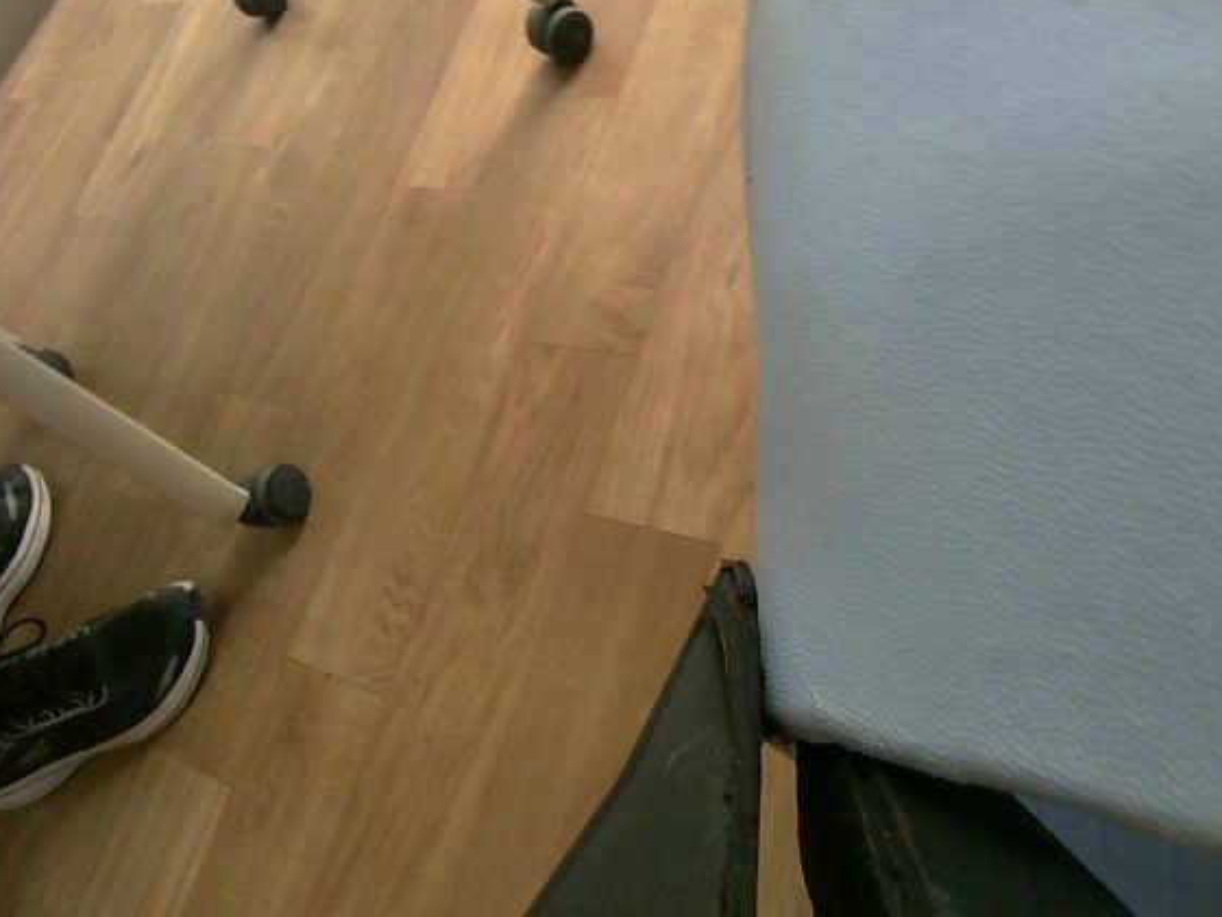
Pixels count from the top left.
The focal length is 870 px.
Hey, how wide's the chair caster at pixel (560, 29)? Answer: ~0.058 m.
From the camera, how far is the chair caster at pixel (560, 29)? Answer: ~0.725 m.
